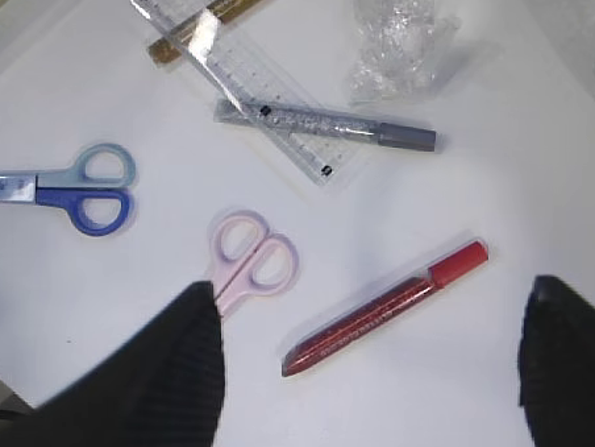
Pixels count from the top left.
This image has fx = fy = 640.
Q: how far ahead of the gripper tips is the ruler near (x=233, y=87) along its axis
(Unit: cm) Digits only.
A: 27
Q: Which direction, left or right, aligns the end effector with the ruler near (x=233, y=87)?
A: left
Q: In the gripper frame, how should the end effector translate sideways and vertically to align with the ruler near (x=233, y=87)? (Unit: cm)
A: left by 7 / down by 5
